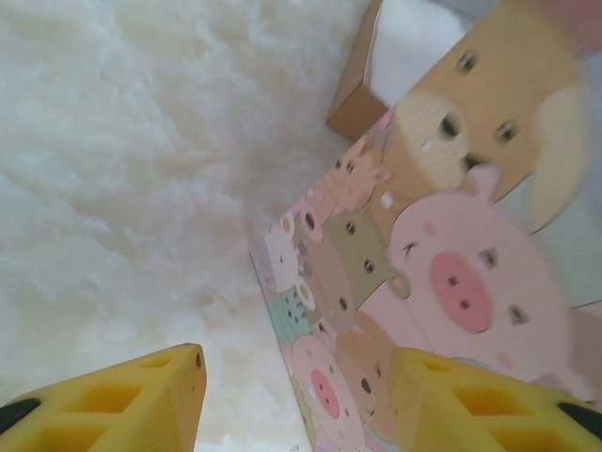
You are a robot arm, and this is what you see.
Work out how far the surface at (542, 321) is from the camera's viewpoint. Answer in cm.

9.6 centimeters

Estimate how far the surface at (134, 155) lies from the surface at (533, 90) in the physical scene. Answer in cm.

23.9 centimeters

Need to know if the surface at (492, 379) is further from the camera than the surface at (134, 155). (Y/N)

N

